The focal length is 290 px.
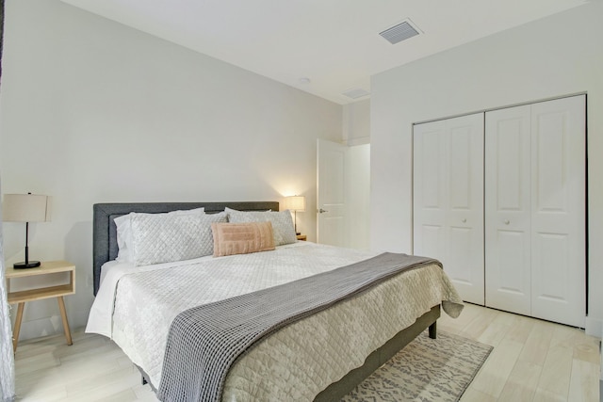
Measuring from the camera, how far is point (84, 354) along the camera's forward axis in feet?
6.84

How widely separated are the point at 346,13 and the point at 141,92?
2066 millimetres

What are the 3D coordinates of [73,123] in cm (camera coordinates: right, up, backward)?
(-195, 66, -245)

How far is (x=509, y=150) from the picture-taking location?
9.32 ft

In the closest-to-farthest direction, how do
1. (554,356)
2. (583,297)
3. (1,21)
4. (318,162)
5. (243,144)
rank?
(1,21) → (554,356) → (583,297) → (243,144) → (318,162)

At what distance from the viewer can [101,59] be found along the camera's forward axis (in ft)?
8.48

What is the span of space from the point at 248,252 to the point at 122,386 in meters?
1.23

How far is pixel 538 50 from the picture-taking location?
2662 millimetres

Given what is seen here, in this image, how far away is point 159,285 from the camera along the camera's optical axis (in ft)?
5.49

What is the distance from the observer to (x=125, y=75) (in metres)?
2.71

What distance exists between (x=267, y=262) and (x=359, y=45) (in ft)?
8.13

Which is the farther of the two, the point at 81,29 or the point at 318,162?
the point at 318,162

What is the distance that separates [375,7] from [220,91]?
1.89m

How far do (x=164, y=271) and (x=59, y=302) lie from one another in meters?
0.97

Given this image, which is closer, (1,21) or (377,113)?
(1,21)

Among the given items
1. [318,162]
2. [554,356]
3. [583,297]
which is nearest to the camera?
[554,356]

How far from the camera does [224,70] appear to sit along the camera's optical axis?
3.43m

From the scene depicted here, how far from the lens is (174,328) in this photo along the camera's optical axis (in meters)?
1.21

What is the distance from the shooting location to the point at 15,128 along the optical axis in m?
2.21

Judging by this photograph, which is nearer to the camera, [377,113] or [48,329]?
[48,329]

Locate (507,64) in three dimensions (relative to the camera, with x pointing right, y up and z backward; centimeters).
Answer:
(203, 135, -283)

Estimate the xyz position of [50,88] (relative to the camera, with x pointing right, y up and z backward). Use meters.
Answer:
(-2.06, 0.93, -2.35)

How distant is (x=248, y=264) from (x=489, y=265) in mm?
2501
